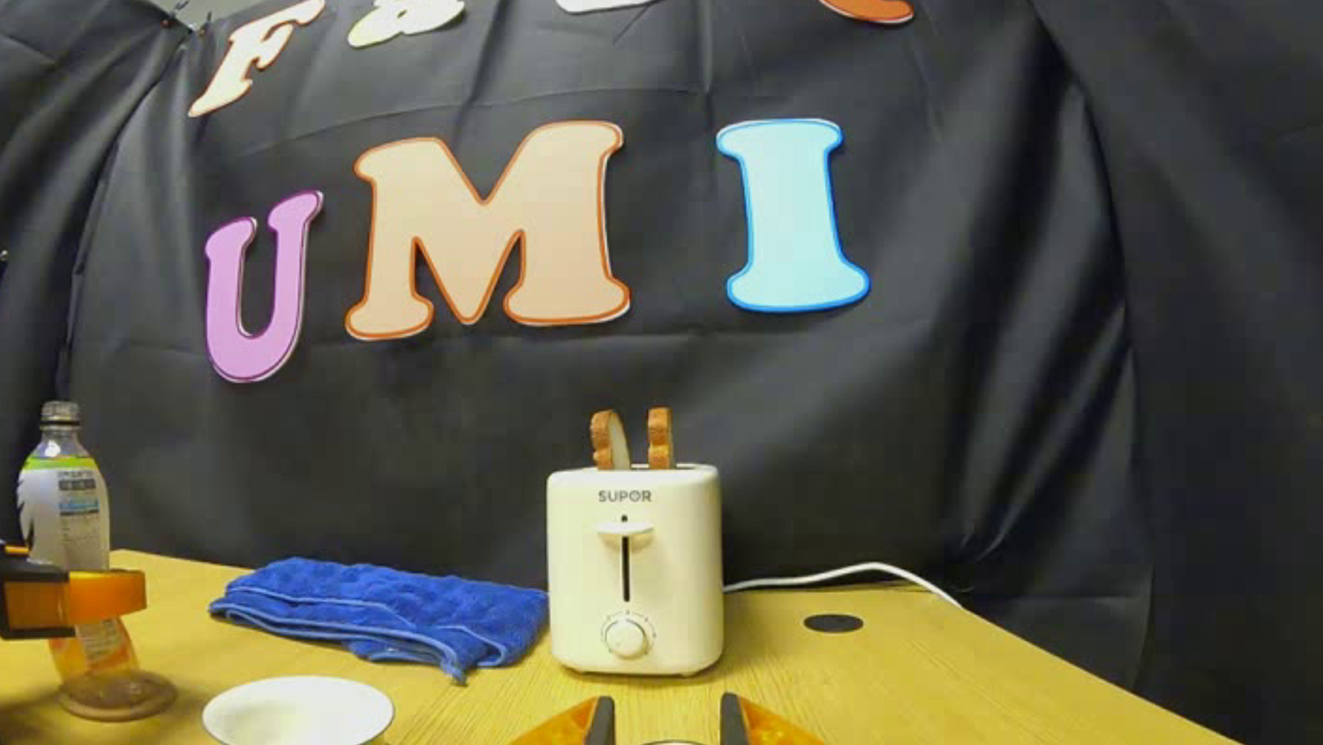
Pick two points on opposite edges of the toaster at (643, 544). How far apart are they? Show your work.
Actual span ≈ 12.8 cm
Edge pixels: (545, 548), (722, 542)
Apparent span = sqrt((722 - 545)^2 + (548 - 542)^2) = 177 px
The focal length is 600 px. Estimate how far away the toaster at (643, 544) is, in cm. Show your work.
Depth = focal length * actual span / apparent span = 600 * 12.8 / 177 = 43.4 cm
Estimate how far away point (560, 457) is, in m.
0.725
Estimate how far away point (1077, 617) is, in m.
0.597
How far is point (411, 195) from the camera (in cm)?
69.6
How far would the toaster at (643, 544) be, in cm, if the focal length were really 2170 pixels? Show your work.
Depth = focal length * actual span / apparent span = 2170 * 12.8 / 177 = 156.9 cm
